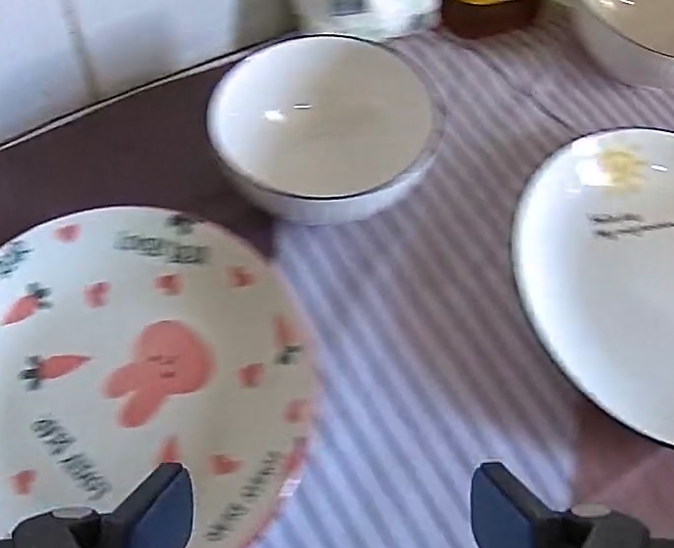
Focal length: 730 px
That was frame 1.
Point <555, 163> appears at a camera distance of 15.7 inches.
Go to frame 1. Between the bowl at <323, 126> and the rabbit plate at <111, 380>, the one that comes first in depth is the rabbit plate.
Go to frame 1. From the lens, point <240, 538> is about 11.2 inches away.
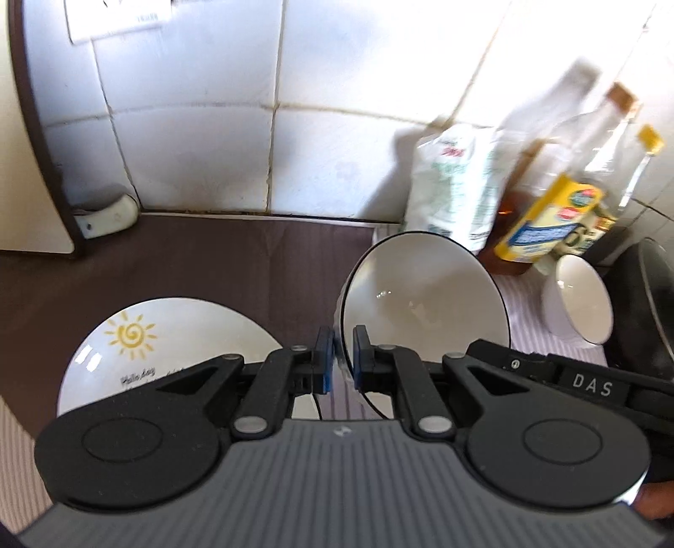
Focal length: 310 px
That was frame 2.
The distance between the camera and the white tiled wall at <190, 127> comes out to 9.3 inches.
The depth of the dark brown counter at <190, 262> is 11.2 inches.
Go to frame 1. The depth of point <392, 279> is 15.6 inches.
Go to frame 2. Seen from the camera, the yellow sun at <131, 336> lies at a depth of 8.2 inches.
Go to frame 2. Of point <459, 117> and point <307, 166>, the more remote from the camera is point <307, 166>.
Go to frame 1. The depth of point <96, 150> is 17.6 inches.
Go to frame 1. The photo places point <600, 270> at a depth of 15.6 inches.
